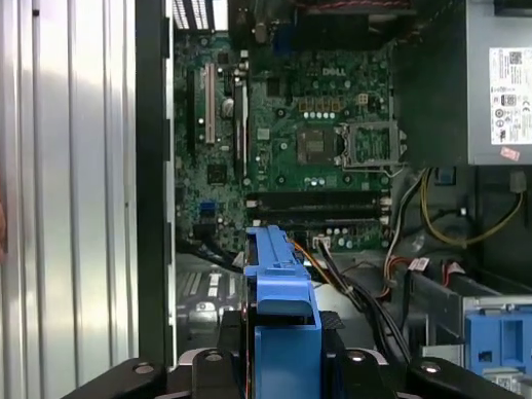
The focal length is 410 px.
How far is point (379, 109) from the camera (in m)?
0.458
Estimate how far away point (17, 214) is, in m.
0.462
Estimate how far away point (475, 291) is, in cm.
34.2
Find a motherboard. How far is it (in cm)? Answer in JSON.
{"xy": [287, 138], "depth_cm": 45.8}
